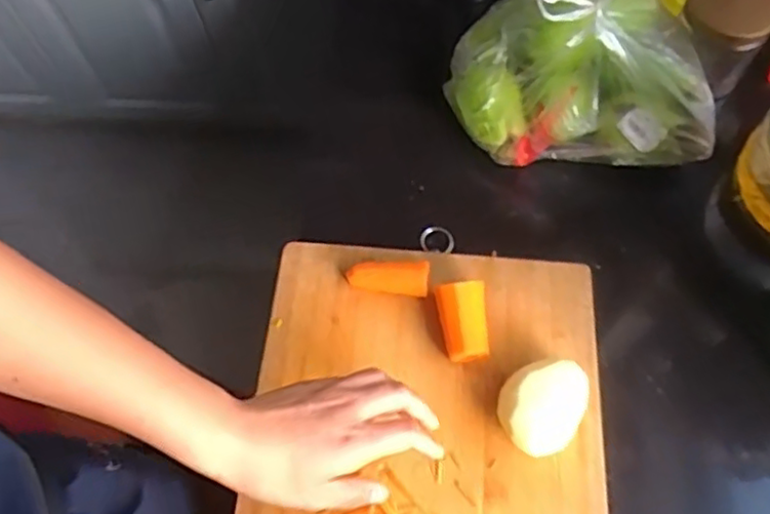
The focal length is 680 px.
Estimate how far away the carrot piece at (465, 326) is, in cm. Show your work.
Endpoints: (457, 282), (471, 361)
Real size ≈ 6.5 cm
Size in pixels = √((471 − 457)² + (361 − 282)²) = 80 px
Depth = focal length × real size ÷ size in pixels = 680 × 6.5 ÷ 80 = 55.2 cm
